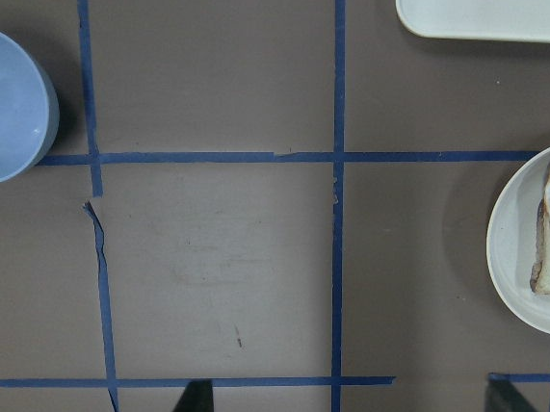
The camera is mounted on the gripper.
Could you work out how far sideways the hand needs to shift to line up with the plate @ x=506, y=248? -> Right 0.183m
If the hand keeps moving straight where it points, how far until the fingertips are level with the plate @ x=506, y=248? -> About 0.297m
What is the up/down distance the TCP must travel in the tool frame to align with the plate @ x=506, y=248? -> Up 0.006m
